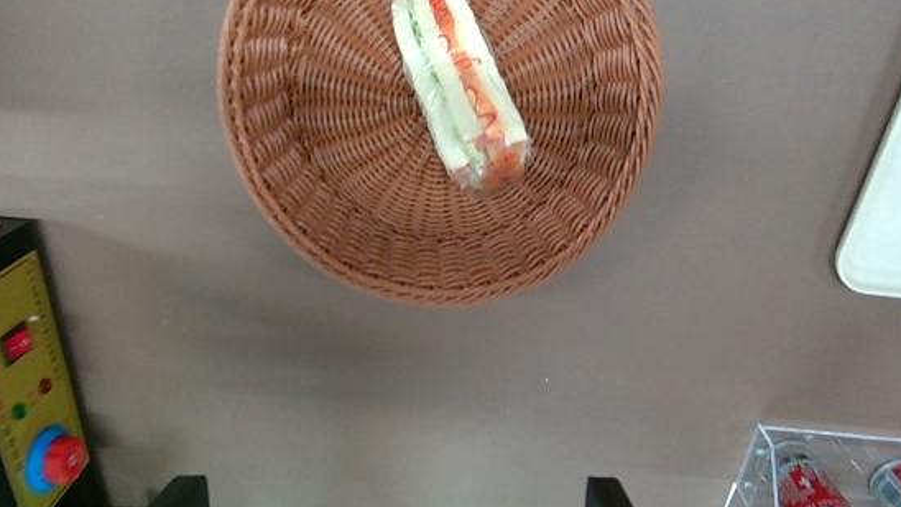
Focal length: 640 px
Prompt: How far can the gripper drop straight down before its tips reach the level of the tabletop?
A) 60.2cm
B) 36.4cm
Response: B

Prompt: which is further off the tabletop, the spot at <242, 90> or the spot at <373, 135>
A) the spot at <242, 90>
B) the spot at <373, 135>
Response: A

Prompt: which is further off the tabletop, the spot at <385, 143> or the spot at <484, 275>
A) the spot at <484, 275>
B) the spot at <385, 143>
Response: A

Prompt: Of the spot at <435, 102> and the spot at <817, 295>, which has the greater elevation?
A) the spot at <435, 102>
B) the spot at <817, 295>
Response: A

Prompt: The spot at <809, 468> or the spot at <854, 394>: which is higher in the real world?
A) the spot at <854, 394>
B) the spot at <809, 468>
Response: B

